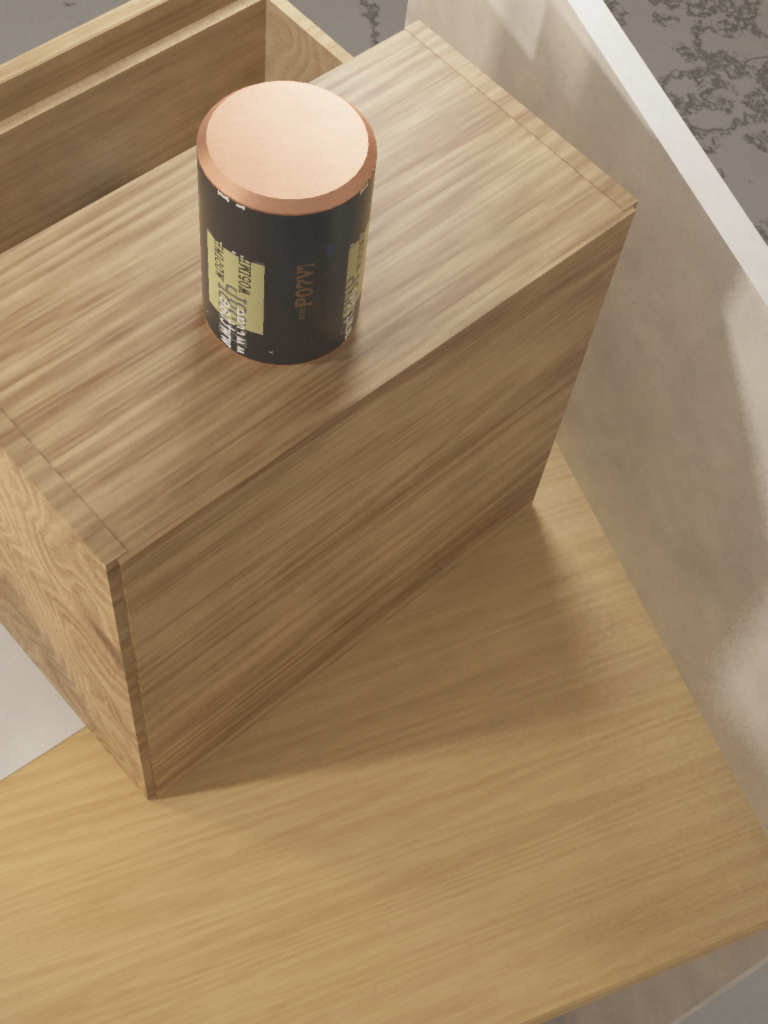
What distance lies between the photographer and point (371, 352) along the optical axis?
2.138ft

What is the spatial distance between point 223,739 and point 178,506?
0.290 m

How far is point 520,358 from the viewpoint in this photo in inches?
29.40

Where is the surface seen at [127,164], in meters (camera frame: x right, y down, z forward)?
(-0.156, -0.211, 0.843)

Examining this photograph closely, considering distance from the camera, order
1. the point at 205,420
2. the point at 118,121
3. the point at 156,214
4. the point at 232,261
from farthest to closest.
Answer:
the point at 118,121
the point at 156,214
the point at 205,420
the point at 232,261

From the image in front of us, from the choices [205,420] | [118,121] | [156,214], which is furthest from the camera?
[118,121]

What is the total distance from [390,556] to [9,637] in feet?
0.845

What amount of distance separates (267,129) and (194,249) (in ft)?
0.390

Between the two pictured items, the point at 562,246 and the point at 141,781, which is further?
the point at 141,781

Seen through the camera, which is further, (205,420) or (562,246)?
(562,246)

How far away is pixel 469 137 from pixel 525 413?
17.0cm

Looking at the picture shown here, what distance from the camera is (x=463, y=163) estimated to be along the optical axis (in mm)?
718

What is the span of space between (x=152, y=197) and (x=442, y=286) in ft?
0.495

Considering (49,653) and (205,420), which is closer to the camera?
(205,420)

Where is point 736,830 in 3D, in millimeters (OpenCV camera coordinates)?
(221, 200, 870)

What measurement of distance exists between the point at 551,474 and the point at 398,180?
13.25 inches

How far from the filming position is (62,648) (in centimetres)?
77.4

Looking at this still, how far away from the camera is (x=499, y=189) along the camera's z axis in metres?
0.711

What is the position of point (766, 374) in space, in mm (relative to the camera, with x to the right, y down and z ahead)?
(198, -71, 719)

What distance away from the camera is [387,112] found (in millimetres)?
732

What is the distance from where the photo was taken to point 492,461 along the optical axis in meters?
0.838

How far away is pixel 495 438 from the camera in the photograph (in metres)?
0.812

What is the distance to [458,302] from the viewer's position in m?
0.671
